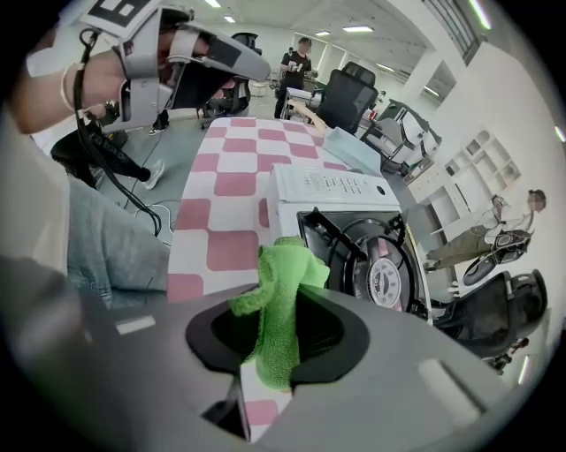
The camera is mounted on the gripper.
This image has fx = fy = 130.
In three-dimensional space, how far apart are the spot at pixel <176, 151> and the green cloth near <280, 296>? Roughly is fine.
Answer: 188 centimeters
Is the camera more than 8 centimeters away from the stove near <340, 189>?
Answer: Yes
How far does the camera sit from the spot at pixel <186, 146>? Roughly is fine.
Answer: 127 centimeters
